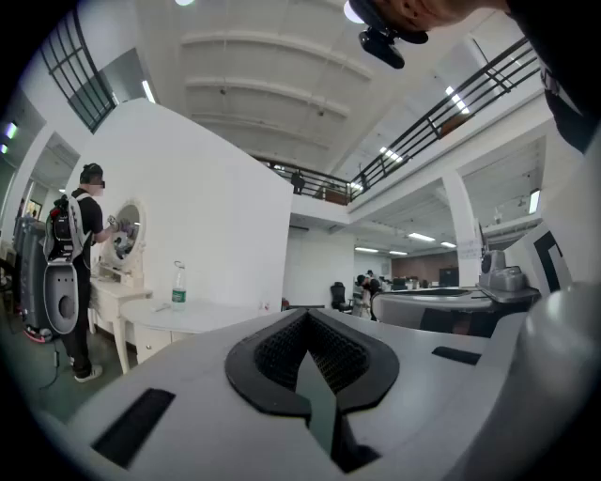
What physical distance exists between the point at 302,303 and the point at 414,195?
3.642 m

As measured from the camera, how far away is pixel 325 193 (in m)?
3.522

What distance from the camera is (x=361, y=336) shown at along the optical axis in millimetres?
63

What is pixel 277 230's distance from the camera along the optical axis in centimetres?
131.1

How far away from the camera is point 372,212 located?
111.28 inches

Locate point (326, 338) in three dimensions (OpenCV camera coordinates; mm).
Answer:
(15, 65, 80)

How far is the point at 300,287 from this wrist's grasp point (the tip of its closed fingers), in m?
3.913

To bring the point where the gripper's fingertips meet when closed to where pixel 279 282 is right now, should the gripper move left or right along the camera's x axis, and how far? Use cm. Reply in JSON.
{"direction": "left", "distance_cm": 22.1}

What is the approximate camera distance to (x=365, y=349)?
53mm

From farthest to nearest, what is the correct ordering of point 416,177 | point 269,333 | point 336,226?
point 336,226 → point 416,177 → point 269,333

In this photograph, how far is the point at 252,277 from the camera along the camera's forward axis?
1.150 meters

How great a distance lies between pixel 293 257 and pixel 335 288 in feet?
5.234

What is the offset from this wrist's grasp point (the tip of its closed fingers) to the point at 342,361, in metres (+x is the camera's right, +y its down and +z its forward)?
(0.015, 0.017, -0.045)

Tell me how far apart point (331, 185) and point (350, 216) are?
1.009 m

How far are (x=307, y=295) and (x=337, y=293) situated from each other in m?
0.929

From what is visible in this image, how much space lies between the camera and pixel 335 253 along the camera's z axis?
4356 millimetres

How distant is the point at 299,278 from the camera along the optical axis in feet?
12.557

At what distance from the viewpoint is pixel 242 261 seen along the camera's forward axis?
1140mm

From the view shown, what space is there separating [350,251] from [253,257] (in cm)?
395.2

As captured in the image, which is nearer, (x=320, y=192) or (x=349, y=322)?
(x=349, y=322)

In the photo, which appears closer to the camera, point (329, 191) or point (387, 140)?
point (387, 140)

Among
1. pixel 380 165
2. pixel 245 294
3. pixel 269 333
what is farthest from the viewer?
pixel 380 165

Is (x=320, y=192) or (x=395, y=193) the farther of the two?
(x=320, y=192)

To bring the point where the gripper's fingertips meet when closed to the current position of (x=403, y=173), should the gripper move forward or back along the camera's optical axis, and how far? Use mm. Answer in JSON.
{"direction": "forward", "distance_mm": 1847}

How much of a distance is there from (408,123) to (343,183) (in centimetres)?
228.2

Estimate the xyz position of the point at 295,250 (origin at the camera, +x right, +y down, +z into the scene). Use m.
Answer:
(-0.213, 0.327, 3.909)

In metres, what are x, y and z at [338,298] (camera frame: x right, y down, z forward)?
(1.064, 1.793, 4.002)
